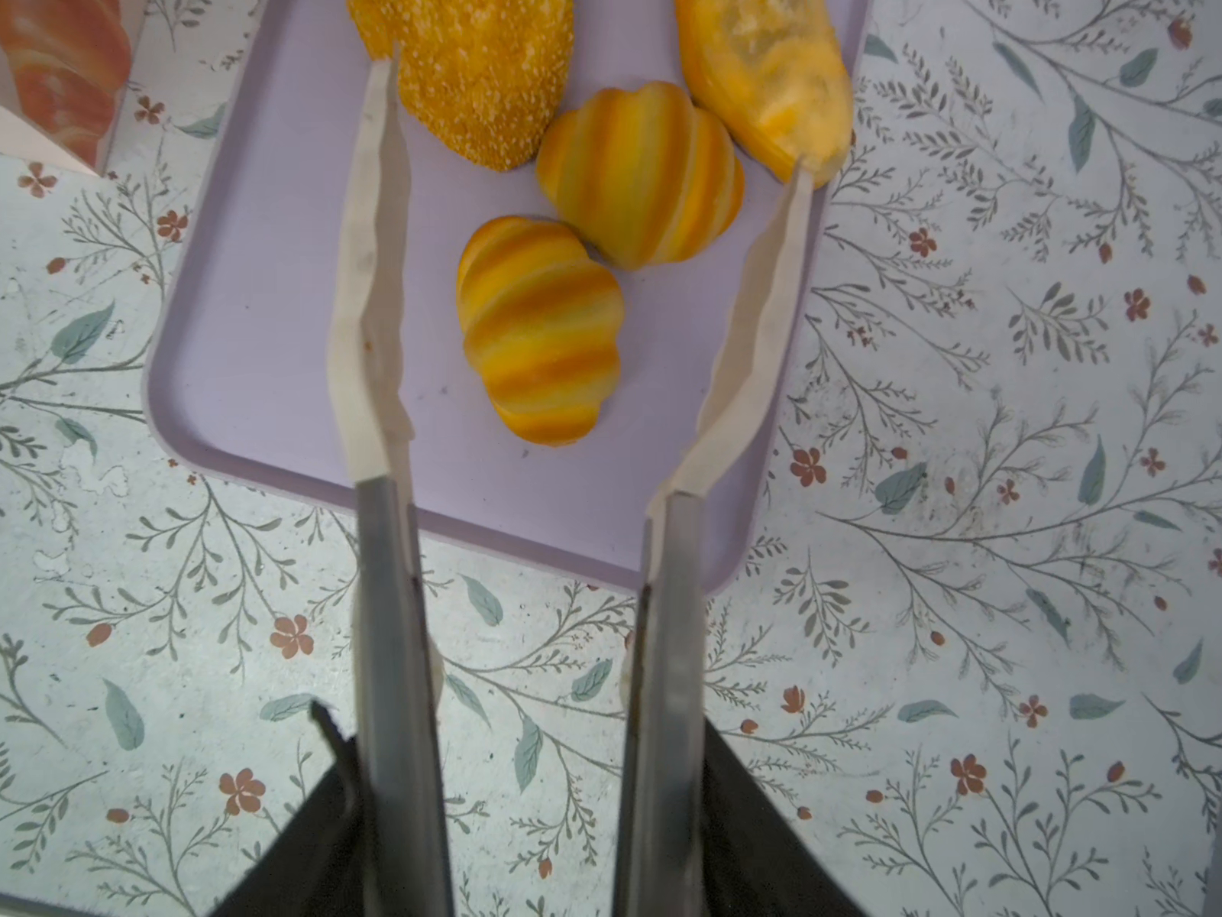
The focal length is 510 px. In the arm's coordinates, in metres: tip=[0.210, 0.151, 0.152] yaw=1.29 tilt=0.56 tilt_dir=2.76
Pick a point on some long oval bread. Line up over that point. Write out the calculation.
Long oval bread: at (772, 79)
Where the gripper would land: (514, 595)
Offset right in the image: about 0.110 m
Offset up in the image: about 0.209 m
Image right, in the arm's axes = (cos(yaw), sin(yaw)) = (cos(1.29), sin(1.29)) = (0.277, 0.961)
Image up, in the arm's axes = (-sin(yaw), cos(yaw)) = (-0.961, 0.277)
Move = offset right * image right + offset up * image up = 0.110 * (0.277, 0.961) + 0.209 * (-0.961, 0.277) = (-0.170, 0.164) m
Target = tip + move = (0.210, 0.151) + (-0.170, 0.164) = (0.040, 0.315) m
Length of the move = sqrt((-0.170)^2 + 0.164^2) = 0.236 m
Lined up already (within 0.02 m)? 0.236 >= 0.02, so no
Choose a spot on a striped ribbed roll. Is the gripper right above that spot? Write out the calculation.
Striped ribbed roll: at (538, 325)
Where the gripper would land: (514, 595)
Offset right in the image: about 0.008 m
Offset up in the image: about 0.101 m
Image right, in the arm's axes = (cos(yaw), sin(yaw)) = (cos(1.29), sin(1.29)) = (0.277, 0.961)
Image up, in the arm's axes = (-sin(yaw), cos(yaw)) = (-0.961, 0.277)
Move = offset right * image right + offset up * image up = 0.008 * (0.277, 0.961) + 0.101 * (-0.961, 0.277) = (-0.095, 0.036) m
Target = tip + move = (0.210, 0.151) + (-0.095, 0.036) = (0.115, 0.187) m
Length of the move = sqrt((-0.095)^2 + 0.036^2) = 0.102 m
Lined up (within 0.02 m)? 0.102 >= 0.02, so no
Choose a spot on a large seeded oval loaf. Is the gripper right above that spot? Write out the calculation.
Large seeded oval loaf: at (478, 71)
Where the gripper would land: (514, 595)
Offset right in the image: about -0.015 m
Offset up in the image: about 0.201 m
Image right, in the arm's axes = (cos(yaw), sin(yaw)) = (cos(1.29), sin(1.29)) = (0.277, 0.961)
Image up, in the arm's axes = (-sin(yaw), cos(yaw)) = (-0.961, 0.277)
Move = offset right * image right + offset up * image up = -0.015 * (0.277, 0.961) + 0.201 * (-0.961, 0.277) = (-0.197, 0.041) m
Target = tip + move = (0.210, 0.151) + (-0.197, 0.041) = (0.013, 0.192) m
Length of the move = sqrt((-0.197)^2 + 0.041^2) = 0.201 m
Lined up (within 0.02 m)? 0.201 >= 0.02, so no
